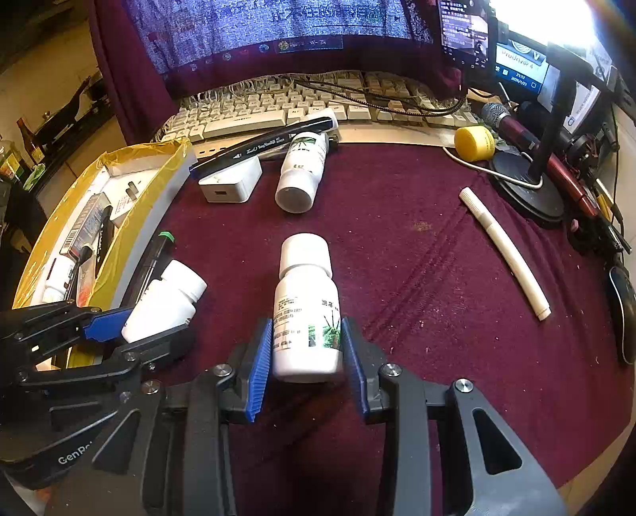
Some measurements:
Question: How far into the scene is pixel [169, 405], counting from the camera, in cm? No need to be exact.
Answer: about 6 cm

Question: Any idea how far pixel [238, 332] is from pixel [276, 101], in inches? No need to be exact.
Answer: about 11 in

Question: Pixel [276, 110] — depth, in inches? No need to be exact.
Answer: about 10 in

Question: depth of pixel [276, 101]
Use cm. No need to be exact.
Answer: about 27 cm

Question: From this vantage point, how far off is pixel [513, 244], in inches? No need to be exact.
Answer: about 6 in

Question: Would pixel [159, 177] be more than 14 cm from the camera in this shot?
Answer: yes

